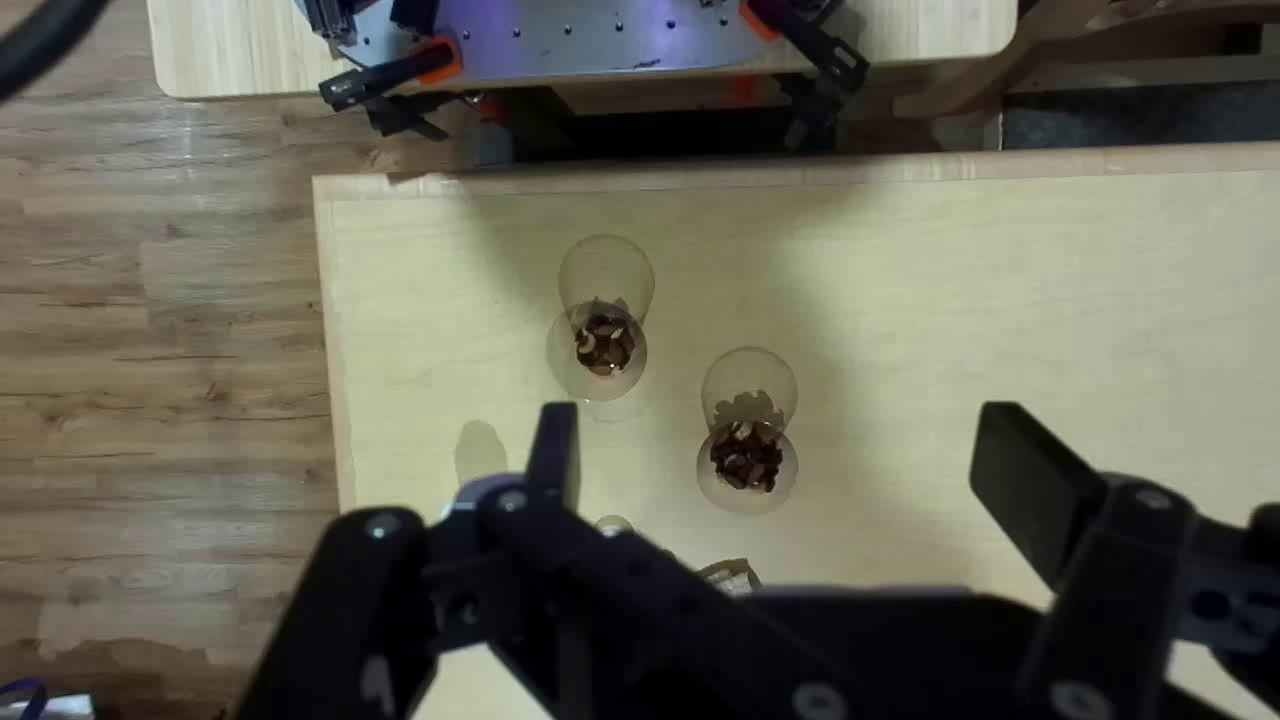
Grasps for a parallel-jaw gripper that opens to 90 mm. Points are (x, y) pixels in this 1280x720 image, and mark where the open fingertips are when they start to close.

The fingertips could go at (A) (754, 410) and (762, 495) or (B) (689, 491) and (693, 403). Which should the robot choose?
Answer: A

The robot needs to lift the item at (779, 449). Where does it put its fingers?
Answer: [[750, 409], [751, 496]]

